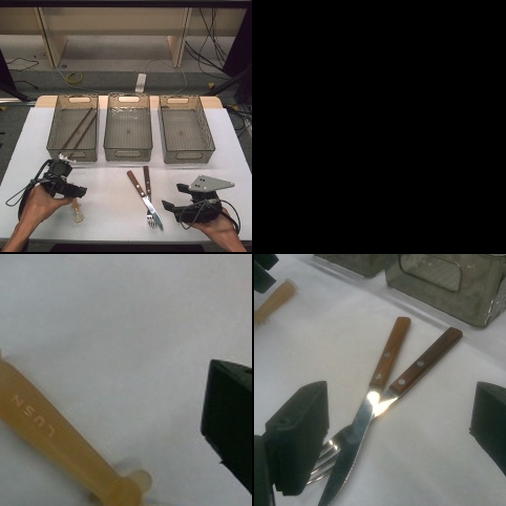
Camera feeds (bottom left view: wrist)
* **greater camera distance (the spoon handle at (51, 430), pixel (231, 323)):** Pixel (231, 323)
* **range to pixel (119, 302):** 15.2 centimetres
* **pixel (210, 289) camera range:** 16.5 centimetres
